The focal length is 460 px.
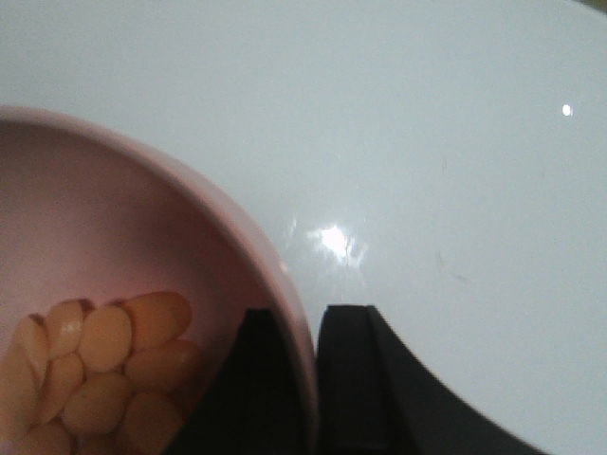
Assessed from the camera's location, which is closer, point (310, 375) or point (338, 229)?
point (310, 375)

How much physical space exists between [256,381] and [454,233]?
1.035ft

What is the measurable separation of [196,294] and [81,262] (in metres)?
0.036

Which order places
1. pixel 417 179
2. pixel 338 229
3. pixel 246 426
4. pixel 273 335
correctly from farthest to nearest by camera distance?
1. pixel 417 179
2. pixel 338 229
3. pixel 273 335
4. pixel 246 426

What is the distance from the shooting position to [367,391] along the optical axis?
8.4 cm

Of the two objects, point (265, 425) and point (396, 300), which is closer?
point (265, 425)

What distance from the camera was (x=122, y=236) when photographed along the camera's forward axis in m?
0.138

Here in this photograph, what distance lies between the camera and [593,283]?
35.6cm

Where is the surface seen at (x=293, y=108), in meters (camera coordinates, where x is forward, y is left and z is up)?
(0.432, 0.013, 0.102)

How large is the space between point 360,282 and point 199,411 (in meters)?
0.278

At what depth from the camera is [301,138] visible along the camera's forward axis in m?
0.414

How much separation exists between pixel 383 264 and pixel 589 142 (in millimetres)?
237

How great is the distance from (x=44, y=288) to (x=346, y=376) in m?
0.103

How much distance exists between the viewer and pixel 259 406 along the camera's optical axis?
7.8 centimetres

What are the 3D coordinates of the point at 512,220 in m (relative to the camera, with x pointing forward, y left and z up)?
(0.382, -0.167, -0.002)

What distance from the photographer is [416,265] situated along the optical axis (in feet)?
1.169

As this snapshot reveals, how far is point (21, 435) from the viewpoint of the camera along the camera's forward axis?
13.8cm

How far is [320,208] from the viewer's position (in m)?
0.379

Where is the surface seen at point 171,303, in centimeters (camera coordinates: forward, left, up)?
(14.9, 4.4, -2.7)

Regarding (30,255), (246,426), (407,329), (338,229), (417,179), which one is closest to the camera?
(246,426)

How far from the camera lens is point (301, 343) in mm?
98

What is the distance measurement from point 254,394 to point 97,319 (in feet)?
0.279

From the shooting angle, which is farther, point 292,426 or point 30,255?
point 30,255
